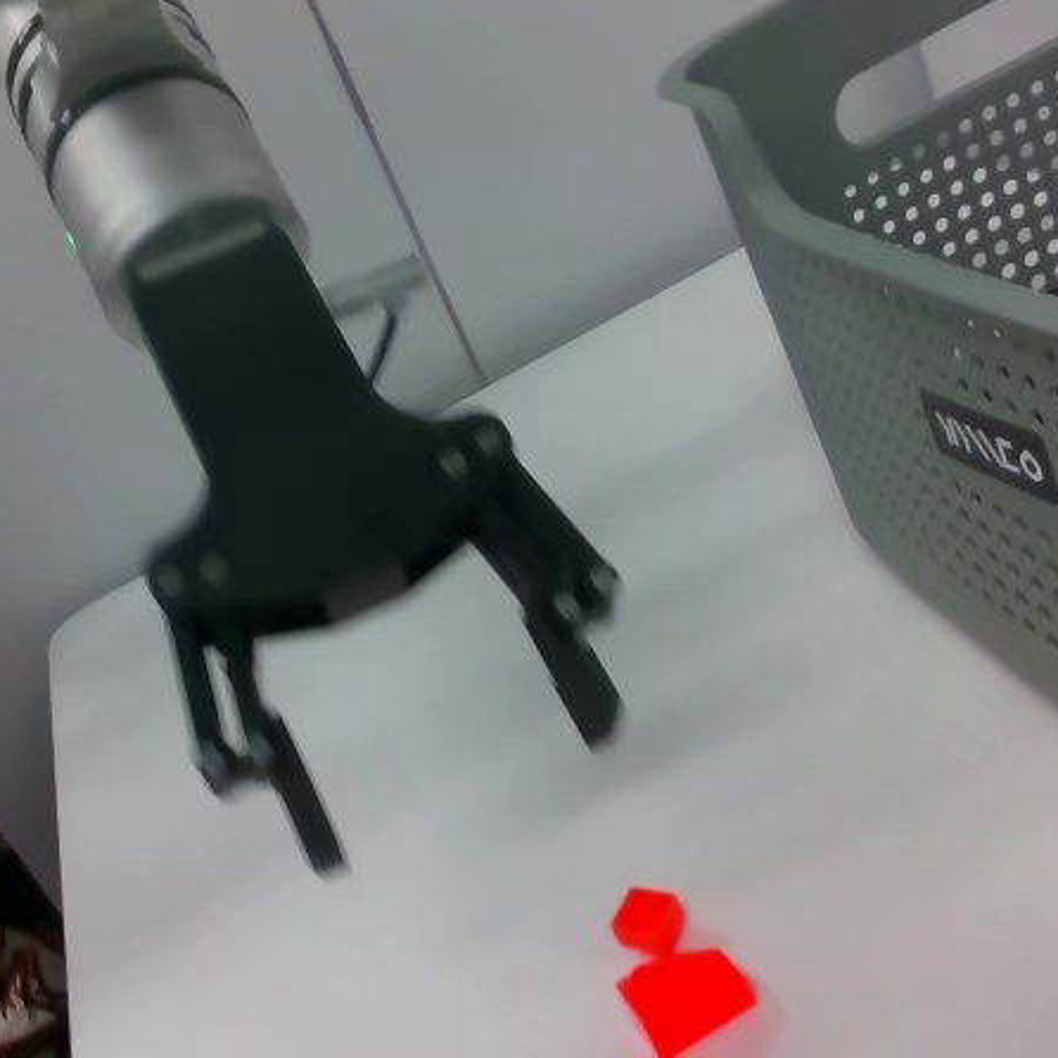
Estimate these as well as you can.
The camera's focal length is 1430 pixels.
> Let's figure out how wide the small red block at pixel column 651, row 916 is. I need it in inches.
approximately 0.7 in
